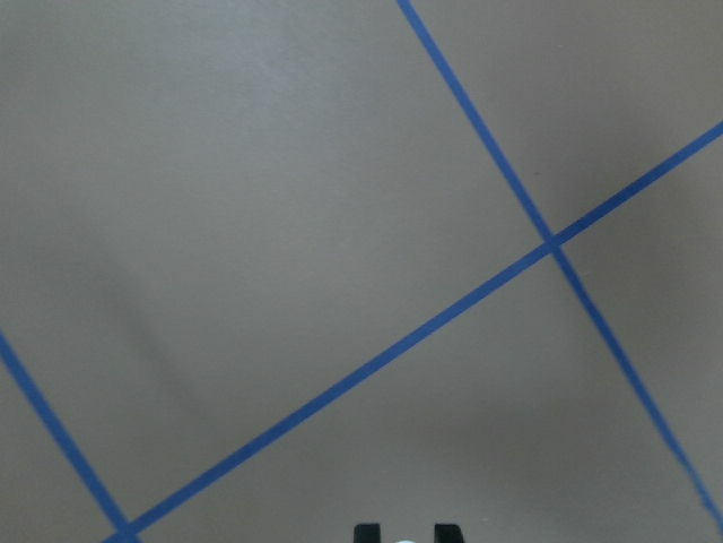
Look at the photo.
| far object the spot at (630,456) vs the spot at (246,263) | The spot at (630,456) |
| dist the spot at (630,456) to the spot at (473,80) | 0.356 m |
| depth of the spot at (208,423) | 0.380 m |
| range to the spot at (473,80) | 0.408 m |
